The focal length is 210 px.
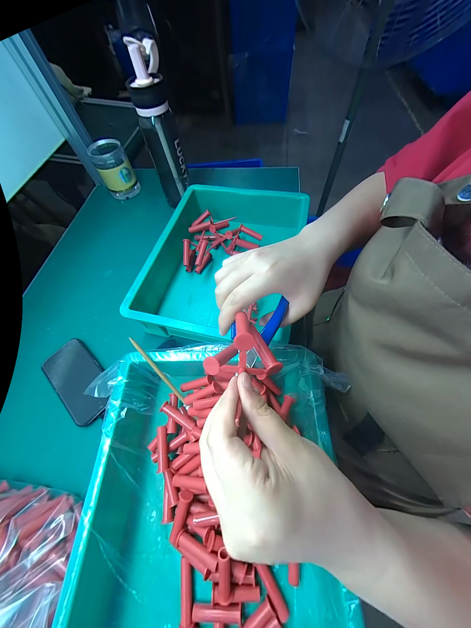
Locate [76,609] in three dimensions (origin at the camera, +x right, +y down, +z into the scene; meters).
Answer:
(-0.142, 0.263, 0.190)

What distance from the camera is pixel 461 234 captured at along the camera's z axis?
0.15 meters

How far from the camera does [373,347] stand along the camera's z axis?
0.17m

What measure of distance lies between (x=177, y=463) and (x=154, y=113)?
57.5 centimetres

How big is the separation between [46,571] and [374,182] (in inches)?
23.71

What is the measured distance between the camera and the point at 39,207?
4.629ft

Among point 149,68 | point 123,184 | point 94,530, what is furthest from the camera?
point 123,184

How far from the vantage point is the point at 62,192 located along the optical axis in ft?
2.56

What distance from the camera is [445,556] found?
13.7 cm

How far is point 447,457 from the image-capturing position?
0.467 ft

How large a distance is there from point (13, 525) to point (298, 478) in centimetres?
34.4

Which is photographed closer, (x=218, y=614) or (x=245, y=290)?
(x=245, y=290)

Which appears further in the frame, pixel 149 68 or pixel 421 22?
pixel 421 22

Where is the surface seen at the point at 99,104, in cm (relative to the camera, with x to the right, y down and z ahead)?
(-50.9, -78.6, 80.0)

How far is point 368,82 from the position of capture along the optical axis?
79.0cm

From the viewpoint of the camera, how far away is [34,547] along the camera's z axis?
23.7 cm

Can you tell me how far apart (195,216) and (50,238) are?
49.20 inches

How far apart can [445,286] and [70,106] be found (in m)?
0.75

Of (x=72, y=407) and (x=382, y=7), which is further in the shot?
(x=382, y=7)

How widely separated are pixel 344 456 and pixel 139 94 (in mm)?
647

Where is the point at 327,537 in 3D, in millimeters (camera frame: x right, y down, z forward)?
(49, 119, 114)

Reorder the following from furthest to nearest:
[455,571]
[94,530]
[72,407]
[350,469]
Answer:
[72,407] → [350,469] → [94,530] → [455,571]

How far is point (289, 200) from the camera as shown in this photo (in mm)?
442
